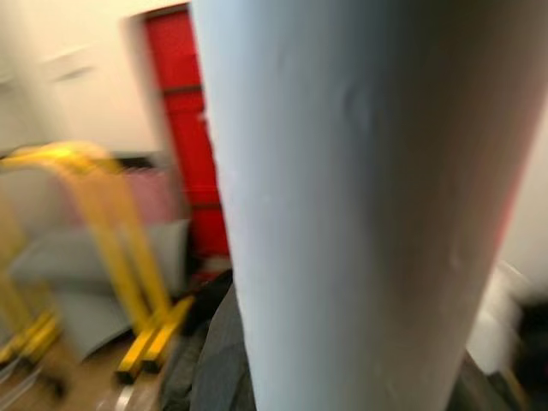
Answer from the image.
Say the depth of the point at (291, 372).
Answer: 6.2 centimetres.
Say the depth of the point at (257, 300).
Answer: 6.1 centimetres.
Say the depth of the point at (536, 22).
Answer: 3.8 centimetres.
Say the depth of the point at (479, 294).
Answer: 6.0 centimetres.
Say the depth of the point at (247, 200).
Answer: 5.5 centimetres.
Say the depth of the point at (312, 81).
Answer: 4.2 centimetres.
